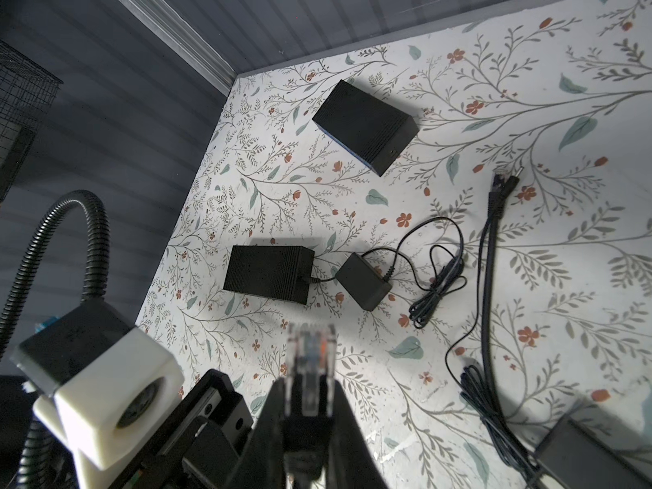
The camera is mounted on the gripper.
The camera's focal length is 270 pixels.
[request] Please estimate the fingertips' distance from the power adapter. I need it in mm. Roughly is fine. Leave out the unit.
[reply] 199
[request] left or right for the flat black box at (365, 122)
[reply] right
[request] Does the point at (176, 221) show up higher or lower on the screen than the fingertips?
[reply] higher
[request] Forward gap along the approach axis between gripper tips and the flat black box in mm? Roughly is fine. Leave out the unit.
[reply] 303
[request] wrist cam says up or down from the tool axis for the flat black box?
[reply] up
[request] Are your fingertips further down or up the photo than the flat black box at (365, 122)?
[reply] down
